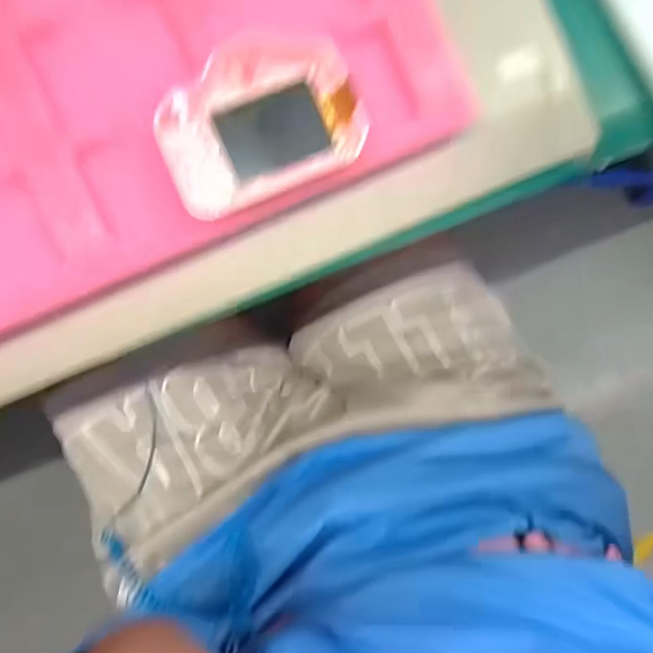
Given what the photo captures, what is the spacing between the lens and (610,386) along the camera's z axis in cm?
106.3

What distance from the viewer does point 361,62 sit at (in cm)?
24.7

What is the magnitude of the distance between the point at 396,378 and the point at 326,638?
0.621 ft

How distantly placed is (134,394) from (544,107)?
32.6 centimetres

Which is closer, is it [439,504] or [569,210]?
[439,504]

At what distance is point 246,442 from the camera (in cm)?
41.0

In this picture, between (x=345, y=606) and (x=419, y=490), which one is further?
(x=419, y=490)

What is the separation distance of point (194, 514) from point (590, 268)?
3.039 feet

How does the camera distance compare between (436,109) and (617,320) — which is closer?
(436,109)

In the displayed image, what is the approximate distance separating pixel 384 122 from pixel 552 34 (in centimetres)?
10.7

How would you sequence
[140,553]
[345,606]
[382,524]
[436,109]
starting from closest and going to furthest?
[436,109] → [345,606] → [382,524] → [140,553]

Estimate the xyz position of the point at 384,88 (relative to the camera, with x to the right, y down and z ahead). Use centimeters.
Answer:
(2.7, -11.0, 25.0)

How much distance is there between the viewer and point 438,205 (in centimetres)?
28.7

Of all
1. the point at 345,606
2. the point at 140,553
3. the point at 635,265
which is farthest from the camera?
the point at 635,265

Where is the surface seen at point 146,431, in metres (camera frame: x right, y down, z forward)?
(-0.132, 0.077, 0.399)

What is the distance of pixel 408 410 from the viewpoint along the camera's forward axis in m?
0.40

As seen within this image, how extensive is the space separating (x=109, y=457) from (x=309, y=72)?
303 mm

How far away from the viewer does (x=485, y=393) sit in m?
0.40

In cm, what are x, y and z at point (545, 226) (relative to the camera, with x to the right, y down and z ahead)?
(43.2, -19.8, 106.9)

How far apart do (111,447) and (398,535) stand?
0.702ft

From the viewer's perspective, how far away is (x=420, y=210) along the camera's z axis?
289 millimetres

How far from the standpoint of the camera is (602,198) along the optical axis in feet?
3.27

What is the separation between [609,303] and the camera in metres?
1.04
